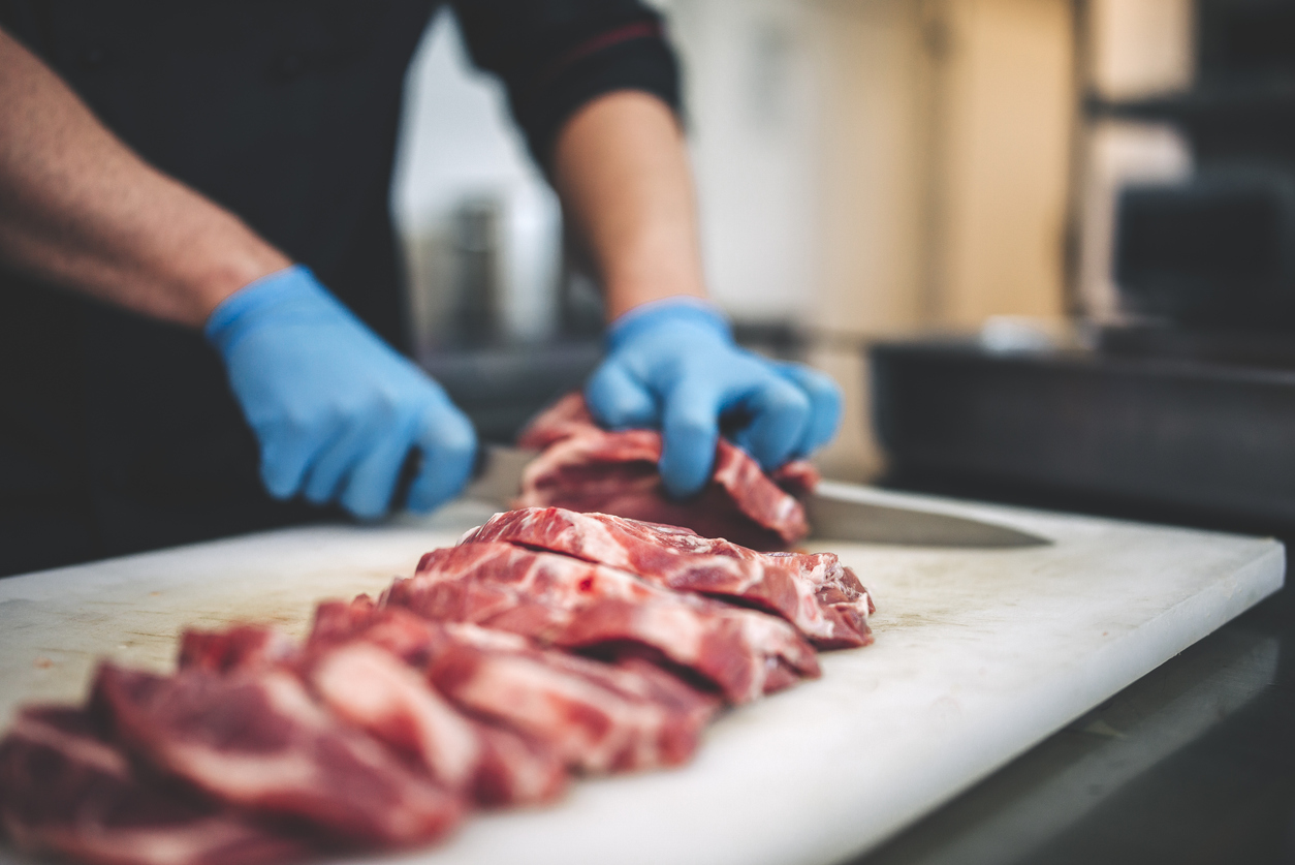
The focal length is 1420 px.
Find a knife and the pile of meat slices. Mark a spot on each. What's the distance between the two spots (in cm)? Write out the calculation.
Knife: at (820, 513), depth ≈ 69.5 cm
Pile of meat slices: at (640, 489), depth ≈ 67.8 cm
Gap across the image ≈ 8.9 cm
Depth gap = 69.5 - 67.8 = 1.7 cm
Straight-line distance = √(gap across the image² + depth gap²) = √(8.9² + 1.7²) = 9.1 cm
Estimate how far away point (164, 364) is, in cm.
73.2
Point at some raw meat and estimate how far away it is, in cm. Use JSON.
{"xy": [603, 612], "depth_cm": 48.6}
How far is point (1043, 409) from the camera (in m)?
0.825
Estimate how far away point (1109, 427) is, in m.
0.793
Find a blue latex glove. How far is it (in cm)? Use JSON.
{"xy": [336, 401], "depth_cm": 63.9}
